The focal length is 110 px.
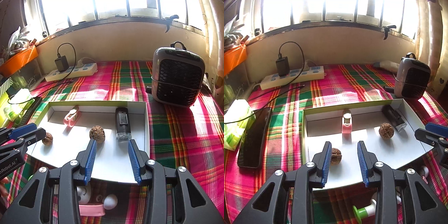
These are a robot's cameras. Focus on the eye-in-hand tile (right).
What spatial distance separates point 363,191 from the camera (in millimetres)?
124

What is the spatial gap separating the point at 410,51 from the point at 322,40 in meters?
0.527

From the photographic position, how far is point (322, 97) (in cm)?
28.1

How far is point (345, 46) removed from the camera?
1.383 feet

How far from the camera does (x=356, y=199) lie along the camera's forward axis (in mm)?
116

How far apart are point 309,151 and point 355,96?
0.620 ft

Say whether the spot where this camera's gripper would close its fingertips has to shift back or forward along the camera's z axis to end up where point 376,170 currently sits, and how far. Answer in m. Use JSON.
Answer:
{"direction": "back", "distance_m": 0.060}

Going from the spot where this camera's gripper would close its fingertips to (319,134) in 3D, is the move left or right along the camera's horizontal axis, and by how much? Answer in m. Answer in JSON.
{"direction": "left", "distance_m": 0.041}

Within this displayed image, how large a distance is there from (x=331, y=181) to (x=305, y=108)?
0.177 m

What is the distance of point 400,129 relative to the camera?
0.194 m

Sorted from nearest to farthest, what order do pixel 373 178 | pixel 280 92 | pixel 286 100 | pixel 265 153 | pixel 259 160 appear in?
pixel 373 178 → pixel 259 160 → pixel 265 153 → pixel 286 100 → pixel 280 92

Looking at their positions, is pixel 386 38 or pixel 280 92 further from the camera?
pixel 386 38

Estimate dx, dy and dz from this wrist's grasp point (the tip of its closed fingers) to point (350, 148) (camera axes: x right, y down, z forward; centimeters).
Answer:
(1.5, 2.3, 5.0)

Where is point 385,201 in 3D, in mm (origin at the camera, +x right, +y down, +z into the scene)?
(26, 49, 37)

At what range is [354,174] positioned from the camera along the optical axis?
14.4 cm

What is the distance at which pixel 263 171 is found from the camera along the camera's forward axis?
0.138 metres

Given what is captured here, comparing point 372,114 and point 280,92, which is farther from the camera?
point 280,92

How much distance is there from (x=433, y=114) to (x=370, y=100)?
234 mm

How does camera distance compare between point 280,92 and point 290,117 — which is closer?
point 290,117

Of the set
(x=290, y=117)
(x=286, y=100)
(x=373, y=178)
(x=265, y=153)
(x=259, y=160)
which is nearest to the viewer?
(x=373, y=178)

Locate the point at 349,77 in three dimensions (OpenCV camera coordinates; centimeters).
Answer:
(4.8, -12.9, 37.8)

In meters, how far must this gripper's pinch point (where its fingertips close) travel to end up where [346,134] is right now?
0.072

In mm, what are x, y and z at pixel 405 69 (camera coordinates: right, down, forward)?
(182, -118, 222)

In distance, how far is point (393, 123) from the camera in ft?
0.679

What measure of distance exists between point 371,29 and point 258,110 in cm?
55.6

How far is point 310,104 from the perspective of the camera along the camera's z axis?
10.33 inches

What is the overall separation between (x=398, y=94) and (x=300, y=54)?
418 mm
